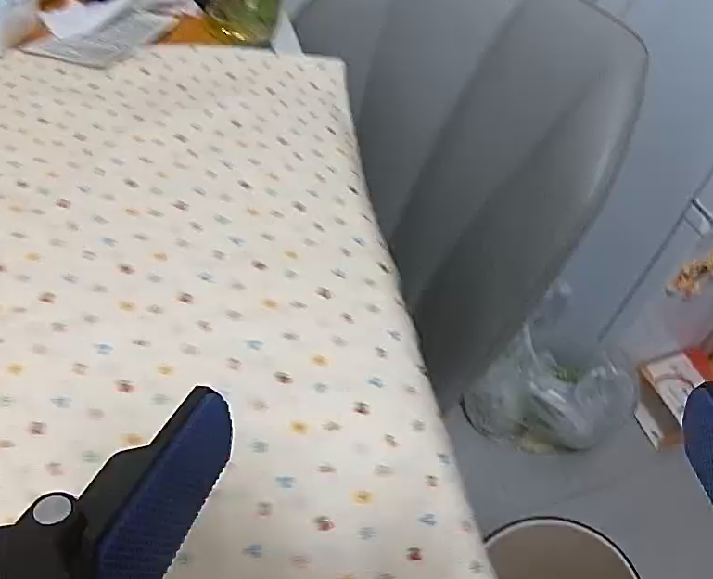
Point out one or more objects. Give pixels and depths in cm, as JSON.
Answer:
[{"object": "table", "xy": [38, 240], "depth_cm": 34.1}]

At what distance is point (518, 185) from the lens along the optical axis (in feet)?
1.972

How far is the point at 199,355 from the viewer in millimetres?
317

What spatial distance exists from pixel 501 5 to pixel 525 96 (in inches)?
5.33

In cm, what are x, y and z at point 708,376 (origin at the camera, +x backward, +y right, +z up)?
(-128.8, 91.4, -25.2)

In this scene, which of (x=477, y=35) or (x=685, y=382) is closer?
(x=477, y=35)

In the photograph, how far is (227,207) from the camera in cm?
40.9

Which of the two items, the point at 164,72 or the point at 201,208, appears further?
the point at 164,72

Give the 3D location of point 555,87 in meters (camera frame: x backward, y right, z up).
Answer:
(-0.567, 0.214, 0.220)

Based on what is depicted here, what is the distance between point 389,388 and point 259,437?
8.4 cm

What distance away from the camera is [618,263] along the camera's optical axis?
3.724ft

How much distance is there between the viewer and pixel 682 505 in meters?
1.119

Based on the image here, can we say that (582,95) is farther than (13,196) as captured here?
Yes

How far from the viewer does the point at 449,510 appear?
28.2 centimetres

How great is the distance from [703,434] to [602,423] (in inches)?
41.70

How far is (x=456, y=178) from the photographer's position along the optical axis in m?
0.677

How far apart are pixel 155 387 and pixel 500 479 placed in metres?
0.976

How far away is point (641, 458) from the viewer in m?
1.204
